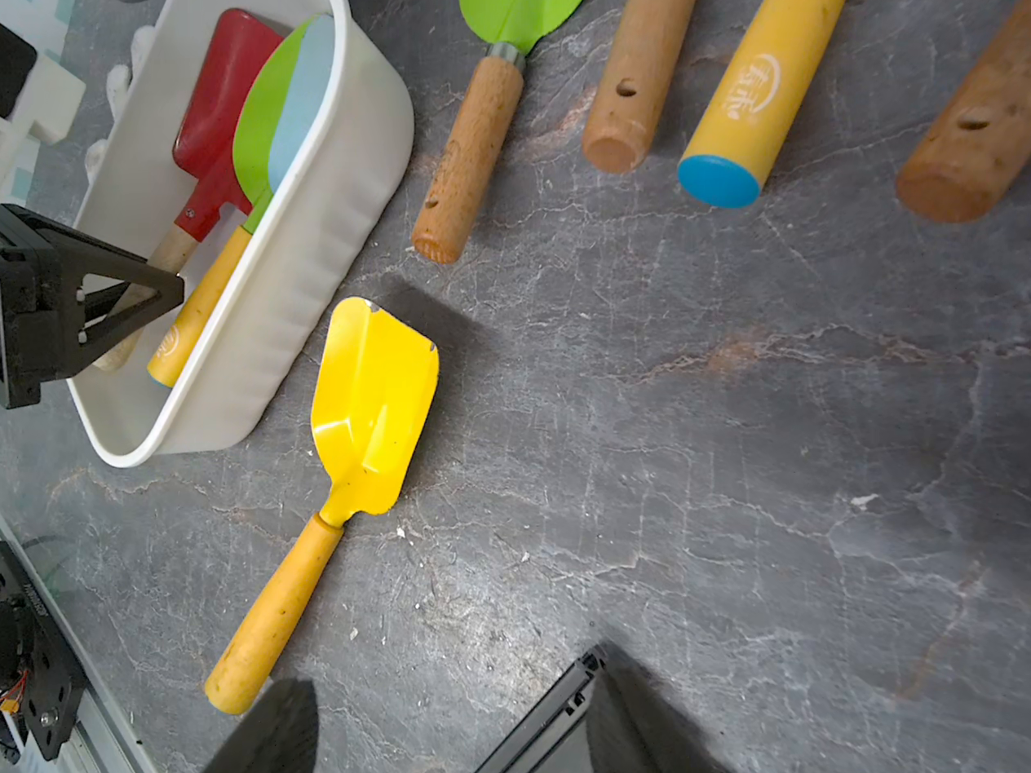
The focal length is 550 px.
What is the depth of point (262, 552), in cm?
31.2
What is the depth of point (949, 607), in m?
0.151
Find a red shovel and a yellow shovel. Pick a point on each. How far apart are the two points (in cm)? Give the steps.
Red shovel: at (244, 41), depth ≈ 29.6 cm
Yellow shovel: at (379, 356), depth ≈ 25.2 cm
Gap across the image ≈ 18.0 cm
Depth gap = 29.6 - 25.2 = 4.4 cm
Straight-line distance = √(gap across the image² + depth gap²) = √(18.0² + 4.4²) = 18.5 cm
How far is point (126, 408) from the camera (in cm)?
32.4
